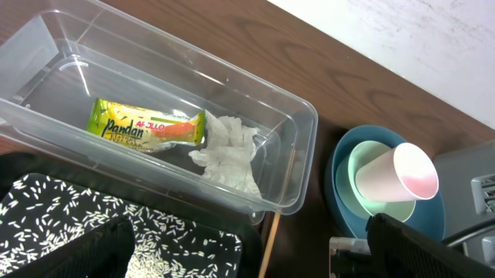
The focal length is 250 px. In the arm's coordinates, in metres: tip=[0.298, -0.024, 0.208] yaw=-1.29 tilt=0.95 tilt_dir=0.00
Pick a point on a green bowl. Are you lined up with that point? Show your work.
Green bowl: pixel (370, 149)
Going straight down, the gripper lands at: (176, 246)
Gap right in the picture ≈ 0.255 m
Gap up in the picture ≈ 0.136 m
Picture right, in the arm's axes = (cos(yaw), sin(yaw)) = (cos(-1.29), sin(-1.29)) = (0.277, -0.961)
Picture up, in the arm's axes = (-sin(yaw), cos(yaw)) = (0.961, 0.277)
Move = gap right * picture right + gap up * picture up = 0.255 * (0.277, -0.961) + 0.136 * (0.961, 0.277) = (0.201, -0.207) m
Goal = tip + move = (0.298, -0.024) + (0.201, -0.207) = (0.499, -0.231) m
Length of the move = sqrt(0.201^2 + (-0.207)^2) = 0.289 m
Lined up (within 0.02 m)? 0.289 >= 0.02, so no
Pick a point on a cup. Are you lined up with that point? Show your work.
Cup: pixel (397, 178)
Going straight down, the gripper lands at: (176, 246)
Gap right in the picture ≈ 0.242 m
Gap up in the picture ≈ 0.078 m
Picture right, in the arm's axes = (cos(yaw), sin(yaw)) = (cos(-1.29), sin(-1.29)) = (0.277, -0.961)
Picture up, in the arm's axes = (-sin(yaw), cos(yaw)) = (0.961, 0.277)
Move = gap right * picture right + gap up * picture up = 0.242 * (0.277, -0.961) + 0.078 * (0.961, 0.277) = (0.142, -0.211) m
Goal = tip + move = (0.298, -0.024) + (0.142, -0.211) = (0.440, -0.235) m
Length of the move = sqrt(0.142^2 + (-0.211)^2) = 0.254 m
Lined up (within 0.02 m)? 0.254 >= 0.02, so no
